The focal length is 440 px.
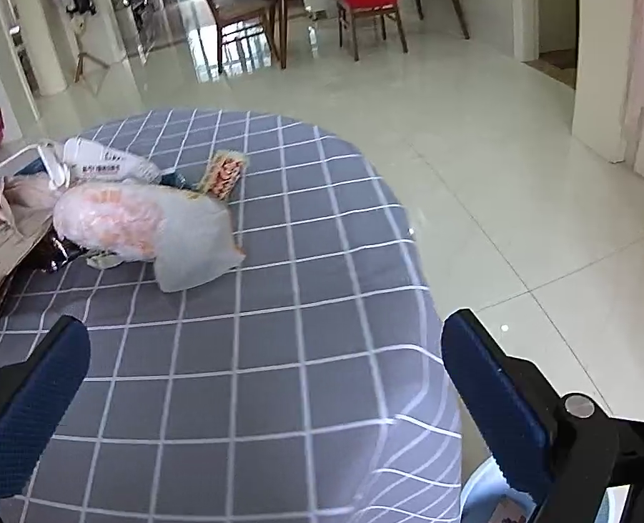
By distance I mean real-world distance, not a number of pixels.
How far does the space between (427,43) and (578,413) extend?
3.233 metres

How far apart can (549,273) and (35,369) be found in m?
1.275

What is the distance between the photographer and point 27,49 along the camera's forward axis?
303.2cm

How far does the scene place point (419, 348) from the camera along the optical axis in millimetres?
203

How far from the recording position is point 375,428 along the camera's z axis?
0.173m

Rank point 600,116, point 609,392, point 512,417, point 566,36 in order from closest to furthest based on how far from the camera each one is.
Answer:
point 512,417
point 609,392
point 600,116
point 566,36

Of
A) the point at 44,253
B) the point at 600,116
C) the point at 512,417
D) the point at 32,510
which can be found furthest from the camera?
the point at 600,116

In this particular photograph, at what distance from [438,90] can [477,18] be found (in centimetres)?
100.2

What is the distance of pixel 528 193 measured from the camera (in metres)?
1.417

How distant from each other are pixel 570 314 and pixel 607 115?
90.4cm

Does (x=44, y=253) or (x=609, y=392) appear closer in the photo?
(x=44, y=253)

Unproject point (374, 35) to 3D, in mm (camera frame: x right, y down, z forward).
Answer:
(455, -1745, 3127)

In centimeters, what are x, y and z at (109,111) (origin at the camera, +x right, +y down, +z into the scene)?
(-146.1, -101.1, 267.3)

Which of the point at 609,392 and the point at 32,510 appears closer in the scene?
the point at 32,510

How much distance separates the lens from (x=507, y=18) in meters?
2.294

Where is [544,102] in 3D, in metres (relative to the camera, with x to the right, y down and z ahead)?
(1.152, -0.750, 1.936)

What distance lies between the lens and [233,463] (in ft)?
0.534

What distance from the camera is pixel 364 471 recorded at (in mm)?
159

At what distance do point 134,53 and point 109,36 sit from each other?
15.27 inches

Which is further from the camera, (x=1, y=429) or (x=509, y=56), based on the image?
(x=509, y=56)

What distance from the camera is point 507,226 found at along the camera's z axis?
1315 millimetres

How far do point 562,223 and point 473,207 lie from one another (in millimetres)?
313

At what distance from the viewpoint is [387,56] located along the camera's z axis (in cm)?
270.6
